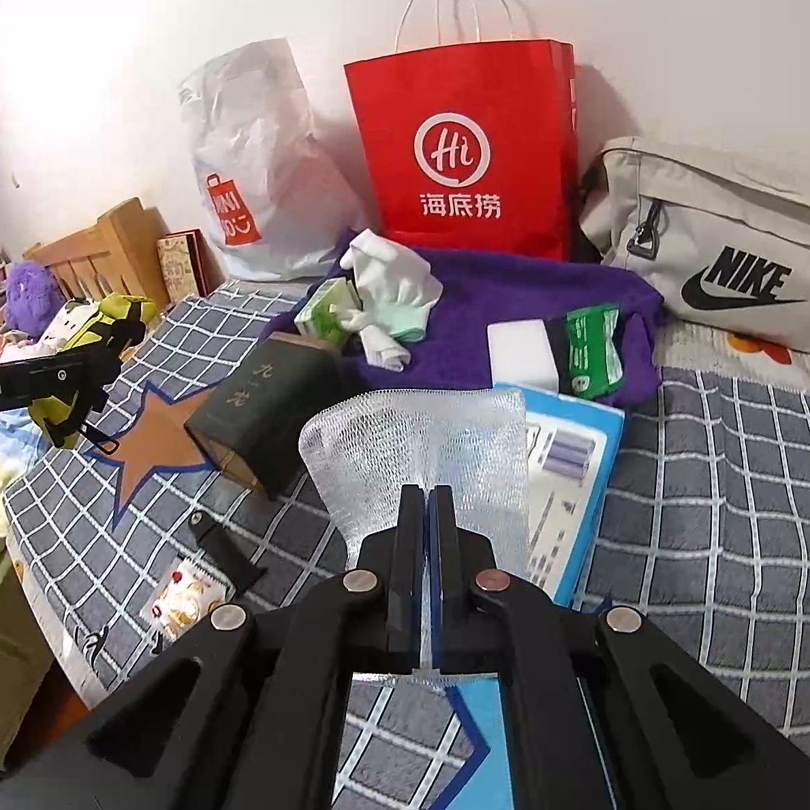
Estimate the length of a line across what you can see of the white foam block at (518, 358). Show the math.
True size ~ 5.0 cm
Endpoints: (489, 361), (552, 355)
Size in pixels = sqrt((552 - 489)**2 + (361 - 355)**2) = 63 px
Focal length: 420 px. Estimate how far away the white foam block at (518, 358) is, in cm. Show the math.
Depth = focal length * true size / size in pixels = 420 * 5.0 / 63 = 33.3 cm
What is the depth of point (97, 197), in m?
0.858
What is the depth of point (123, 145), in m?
0.693
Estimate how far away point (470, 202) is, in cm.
42.7
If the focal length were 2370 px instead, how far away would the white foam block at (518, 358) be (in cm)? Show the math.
Depth = focal length * true size / size in pixels = 2370 * 5.0 / 63 = 188.1 cm
